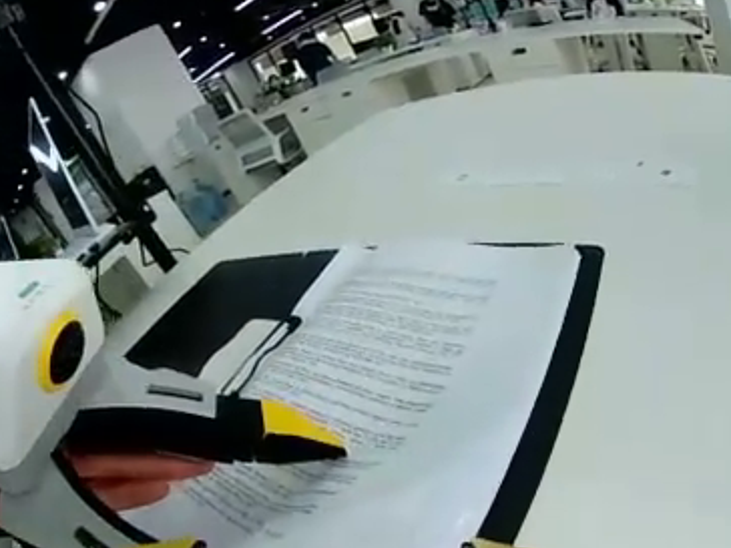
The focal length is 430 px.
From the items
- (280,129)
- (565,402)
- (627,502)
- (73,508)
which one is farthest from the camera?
(280,129)

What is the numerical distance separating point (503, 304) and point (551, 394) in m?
0.076

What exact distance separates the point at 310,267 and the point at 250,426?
261 mm

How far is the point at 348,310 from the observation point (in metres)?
0.312

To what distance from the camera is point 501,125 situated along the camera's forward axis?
61.1 cm

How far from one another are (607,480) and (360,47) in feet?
19.324

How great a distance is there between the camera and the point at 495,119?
651 mm

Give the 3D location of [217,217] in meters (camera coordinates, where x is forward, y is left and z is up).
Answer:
(3.992, 1.422, 0.594)

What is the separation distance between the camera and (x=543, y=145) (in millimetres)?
480

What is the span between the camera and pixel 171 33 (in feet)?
14.793

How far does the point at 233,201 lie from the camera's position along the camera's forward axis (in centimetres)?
406.8

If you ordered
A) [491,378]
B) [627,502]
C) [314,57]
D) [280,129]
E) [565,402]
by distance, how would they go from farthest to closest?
[314,57], [280,129], [491,378], [565,402], [627,502]

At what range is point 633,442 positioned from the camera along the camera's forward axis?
0.495 ft

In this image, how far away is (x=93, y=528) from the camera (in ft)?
0.343

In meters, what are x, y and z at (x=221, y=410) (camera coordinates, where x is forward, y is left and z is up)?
(0.177, 0.065, -0.061)

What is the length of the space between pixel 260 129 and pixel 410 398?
10.667ft

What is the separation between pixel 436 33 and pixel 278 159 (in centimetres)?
340.8

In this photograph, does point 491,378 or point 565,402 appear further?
point 491,378

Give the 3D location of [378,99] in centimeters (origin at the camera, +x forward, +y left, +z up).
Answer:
(257.5, -10.3, 113.1)

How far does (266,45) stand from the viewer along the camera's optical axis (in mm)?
5233

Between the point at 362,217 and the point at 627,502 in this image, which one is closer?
the point at 627,502

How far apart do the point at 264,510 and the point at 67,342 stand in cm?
13.3

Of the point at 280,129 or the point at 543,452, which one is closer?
the point at 543,452
